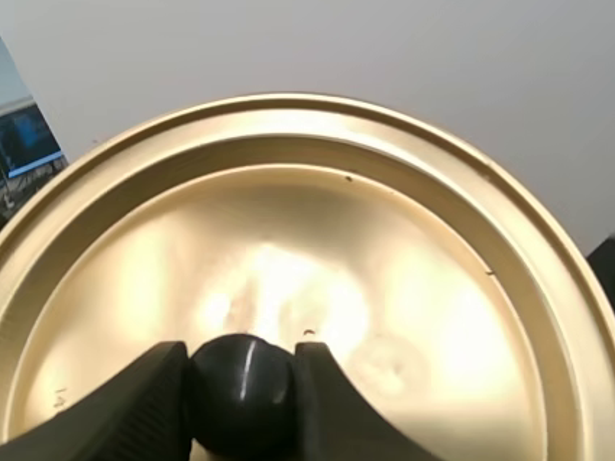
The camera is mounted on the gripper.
Q1. Which one is closer to the lens, point [612, 116] or point [99, 52], in this image?
A1. point [612, 116]

Q2. In this picture, how far from the camera is point [10, 87] (centimetres)?
A2. 372.3 centimetres

Q3. Of point [324, 41] and point [86, 104], which is a longer way from the camera?
A3. point [86, 104]

Q4. Quick one: depth of point [272, 48] (centimetres)?
A4. 54.7 centimetres

Q5. How far does point [255, 80] lie from the point of view of this shot (centimetres)?
A5. 56.5 centimetres

